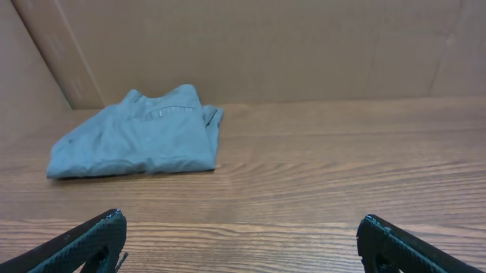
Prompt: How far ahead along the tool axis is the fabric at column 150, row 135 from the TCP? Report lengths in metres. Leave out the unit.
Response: 0.325

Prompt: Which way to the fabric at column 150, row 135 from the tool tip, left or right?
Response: left

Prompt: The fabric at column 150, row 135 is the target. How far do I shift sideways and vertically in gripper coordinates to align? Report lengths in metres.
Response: 0.166 to the left / 0.118 down

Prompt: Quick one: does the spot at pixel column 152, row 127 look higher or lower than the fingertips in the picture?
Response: higher

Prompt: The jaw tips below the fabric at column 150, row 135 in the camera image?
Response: yes

